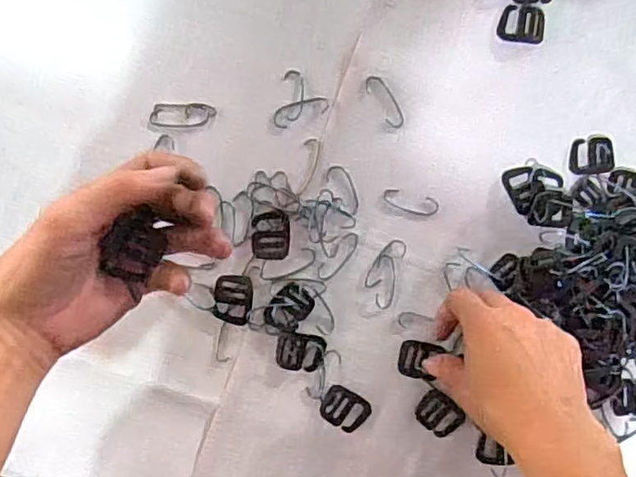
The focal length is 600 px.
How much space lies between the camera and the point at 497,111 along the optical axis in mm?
415

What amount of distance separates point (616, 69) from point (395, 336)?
0.247 m

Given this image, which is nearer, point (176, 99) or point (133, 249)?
point (133, 249)

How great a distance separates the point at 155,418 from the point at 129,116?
204mm

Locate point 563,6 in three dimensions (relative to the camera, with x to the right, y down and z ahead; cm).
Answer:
(17.3, -16.3, 41.1)

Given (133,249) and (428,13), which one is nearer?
(133,249)

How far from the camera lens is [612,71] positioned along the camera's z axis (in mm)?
417

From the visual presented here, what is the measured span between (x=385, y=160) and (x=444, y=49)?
0.087 meters

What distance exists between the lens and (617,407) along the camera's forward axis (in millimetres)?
428

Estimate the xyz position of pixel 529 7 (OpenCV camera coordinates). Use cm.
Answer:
(14.7, -16.1, 40.9)

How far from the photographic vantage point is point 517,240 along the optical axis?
1.353 feet

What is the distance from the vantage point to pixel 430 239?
1.358 feet

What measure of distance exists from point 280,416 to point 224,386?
0.141ft

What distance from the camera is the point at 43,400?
16.09 inches

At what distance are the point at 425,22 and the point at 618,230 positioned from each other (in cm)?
19.7

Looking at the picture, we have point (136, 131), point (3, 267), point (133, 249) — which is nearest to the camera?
point (3, 267)

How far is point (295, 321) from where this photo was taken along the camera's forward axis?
1.347 feet

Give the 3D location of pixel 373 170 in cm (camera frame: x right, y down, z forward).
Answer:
(3.8, -4.7, 41.1)

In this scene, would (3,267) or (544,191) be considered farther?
(544,191)

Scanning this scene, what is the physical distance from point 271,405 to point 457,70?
265mm

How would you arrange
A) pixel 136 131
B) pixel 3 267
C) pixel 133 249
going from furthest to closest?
pixel 136 131 → pixel 133 249 → pixel 3 267

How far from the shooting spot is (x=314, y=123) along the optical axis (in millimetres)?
408

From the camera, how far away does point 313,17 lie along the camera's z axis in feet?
1.332
